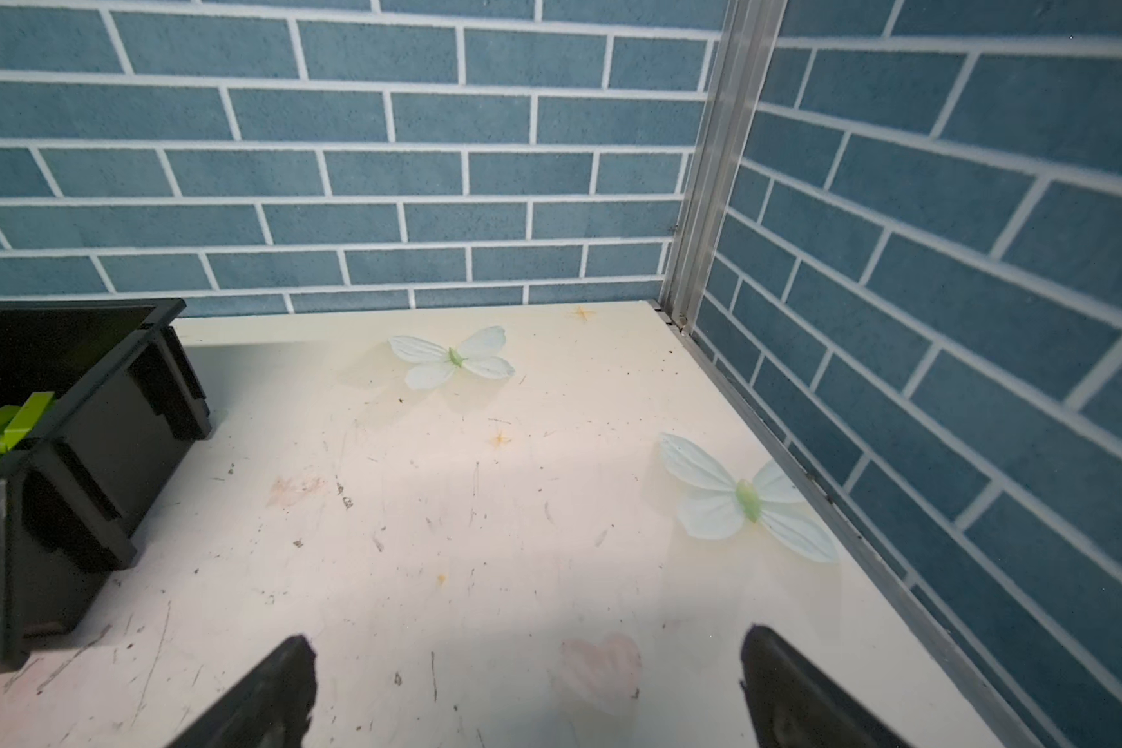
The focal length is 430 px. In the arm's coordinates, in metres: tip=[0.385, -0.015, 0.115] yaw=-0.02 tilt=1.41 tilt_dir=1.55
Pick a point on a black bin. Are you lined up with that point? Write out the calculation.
Black bin: at (70, 489)
Spot straight below the gripper: below the picture
Offset right in the picture ~ -0.190 m
Offset up in the picture ~ 0.085 m
Picture right, in the arm's axes = (cos(yaw), sin(yaw)) = (cos(-0.02), sin(-0.02)) = (1.000, -0.020)
Picture up, in the arm's axes = (-sin(yaw), cos(yaw)) = (0.020, 1.000)
Move = offset right * picture right + offset up * picture up = -0.190 * (1.000, -0.020) + 0.085 * (0.020, 1.000) = (-0.188, 0.089) m
Target = tip + move = (0.385, -0.015) + (-0.188, 0.089) = (0.197, 0.074) m
Distance to move = sqrt((-0.188)**2 + 0.089**2) = 0.208 m
Lined up (within 0.02 m)? 0.208 >= 0.02, so no
